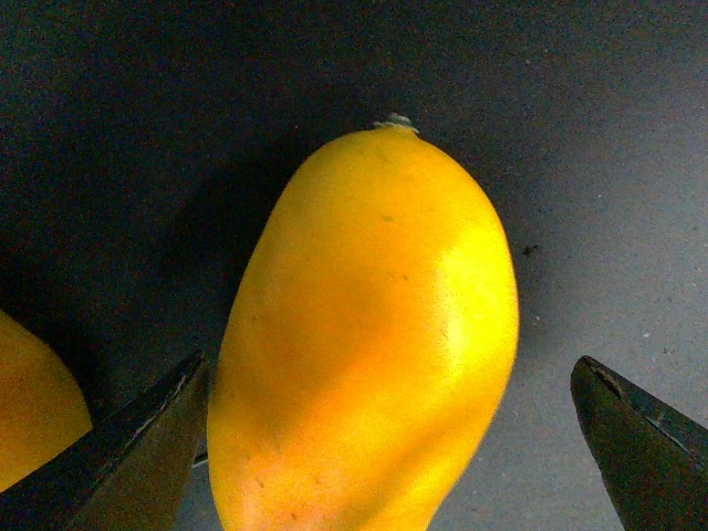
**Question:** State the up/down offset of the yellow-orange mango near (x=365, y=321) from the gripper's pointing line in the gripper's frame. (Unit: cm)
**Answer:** 2.4 cm up

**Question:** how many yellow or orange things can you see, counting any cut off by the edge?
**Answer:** there are two of them.

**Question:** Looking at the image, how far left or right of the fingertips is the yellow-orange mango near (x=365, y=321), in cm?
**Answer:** 0.6 cm left

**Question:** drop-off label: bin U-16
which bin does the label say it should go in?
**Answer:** it should go in bin U-16.

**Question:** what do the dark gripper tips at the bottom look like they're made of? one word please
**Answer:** plastic

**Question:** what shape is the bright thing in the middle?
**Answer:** a long, rounded oval

